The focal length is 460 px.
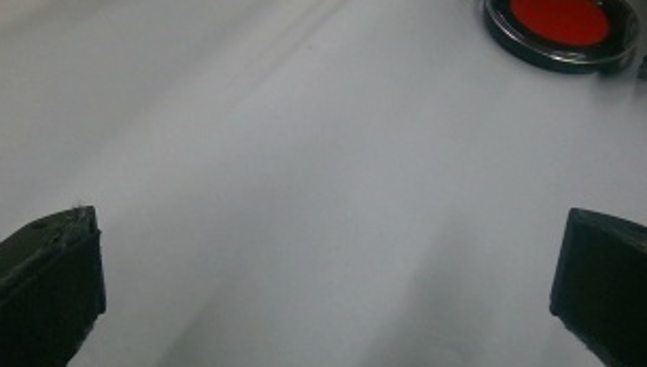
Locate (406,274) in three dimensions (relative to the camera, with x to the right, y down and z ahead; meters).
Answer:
(0.024, 0.027, 0.137)

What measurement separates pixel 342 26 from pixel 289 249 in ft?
0.340

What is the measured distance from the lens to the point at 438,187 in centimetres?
15.5

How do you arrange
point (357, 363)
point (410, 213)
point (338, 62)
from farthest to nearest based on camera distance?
point (338, 62) → point (410, 213) → point (357, 363)

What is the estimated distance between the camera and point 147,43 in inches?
6.92

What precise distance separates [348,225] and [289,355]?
0.043m

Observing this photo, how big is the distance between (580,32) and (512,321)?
0.127m

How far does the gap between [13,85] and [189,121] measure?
2.59 inches

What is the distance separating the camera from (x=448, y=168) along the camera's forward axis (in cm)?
16.0

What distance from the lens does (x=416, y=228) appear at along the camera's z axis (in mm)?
146

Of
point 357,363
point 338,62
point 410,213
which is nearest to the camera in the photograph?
point 357,363

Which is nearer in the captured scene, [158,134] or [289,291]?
[289,291]

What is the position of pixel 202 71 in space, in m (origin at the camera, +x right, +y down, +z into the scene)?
(-0.046, -0.042, 0.171)

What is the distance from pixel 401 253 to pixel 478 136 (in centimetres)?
5.7

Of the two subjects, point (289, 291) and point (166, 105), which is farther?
point (166, 105)

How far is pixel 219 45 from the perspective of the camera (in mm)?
180

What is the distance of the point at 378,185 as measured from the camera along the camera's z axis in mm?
153

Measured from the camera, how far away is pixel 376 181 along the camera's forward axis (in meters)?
0.154

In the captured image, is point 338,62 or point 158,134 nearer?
point 158,134

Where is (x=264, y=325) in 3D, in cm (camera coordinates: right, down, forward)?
(-1.6, 3.9, 12.3)

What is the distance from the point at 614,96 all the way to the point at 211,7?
0.165 m

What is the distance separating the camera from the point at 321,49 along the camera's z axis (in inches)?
7.28

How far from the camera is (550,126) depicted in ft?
0.575
